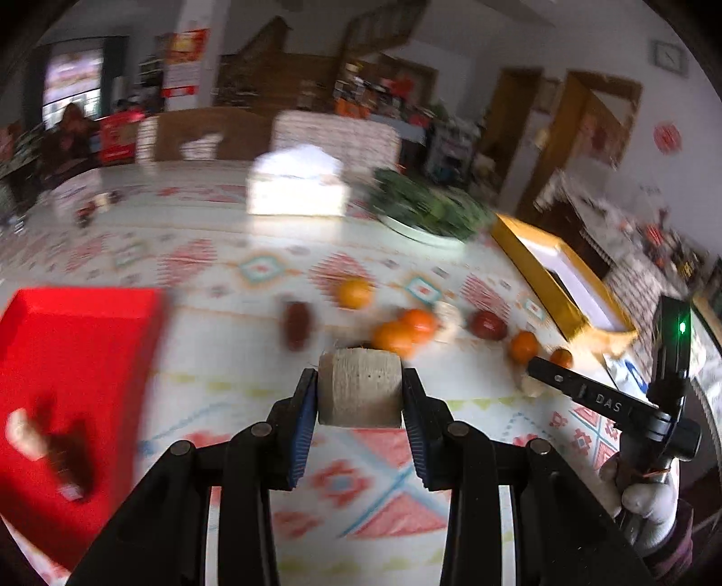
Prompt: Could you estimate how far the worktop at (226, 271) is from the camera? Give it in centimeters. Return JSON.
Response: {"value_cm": 27.4}

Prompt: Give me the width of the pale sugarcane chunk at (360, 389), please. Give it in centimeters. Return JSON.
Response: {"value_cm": 3.4}

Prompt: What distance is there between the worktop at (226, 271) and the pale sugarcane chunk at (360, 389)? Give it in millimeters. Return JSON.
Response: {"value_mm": 234}

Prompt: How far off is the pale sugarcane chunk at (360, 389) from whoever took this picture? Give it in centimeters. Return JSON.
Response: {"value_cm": 10.3}

